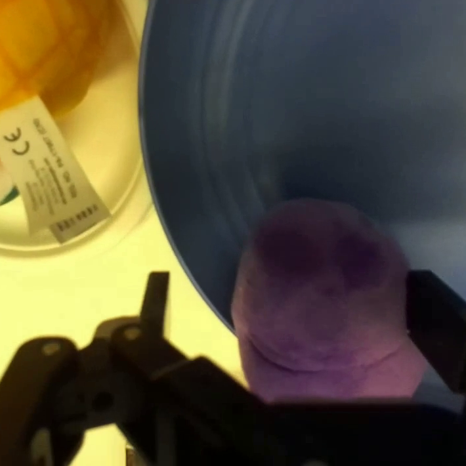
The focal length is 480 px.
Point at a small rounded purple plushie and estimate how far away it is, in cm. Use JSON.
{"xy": [329, 348], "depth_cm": 14.7}
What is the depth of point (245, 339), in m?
0.159
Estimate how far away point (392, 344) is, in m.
0.150
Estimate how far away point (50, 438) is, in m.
0.095
